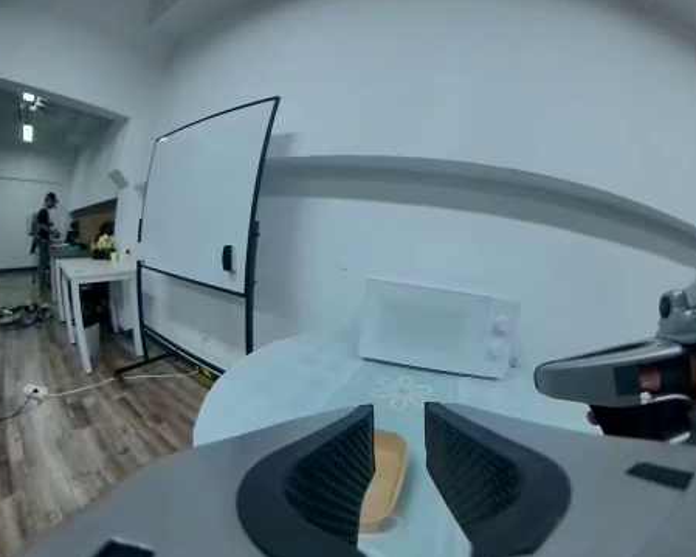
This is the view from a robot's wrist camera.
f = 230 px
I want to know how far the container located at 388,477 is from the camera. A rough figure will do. Roughly 28 centimetres.
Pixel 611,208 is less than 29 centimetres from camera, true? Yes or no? no
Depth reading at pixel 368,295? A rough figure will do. Maybe 66 centimetres.
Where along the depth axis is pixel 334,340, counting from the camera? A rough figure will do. Around 83 centimetres.
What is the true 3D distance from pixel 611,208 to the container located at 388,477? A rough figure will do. 128 centimetres or so.
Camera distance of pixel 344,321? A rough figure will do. Approximately 116 centimetres.
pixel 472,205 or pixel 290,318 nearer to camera Pixel 472,205 is closest.
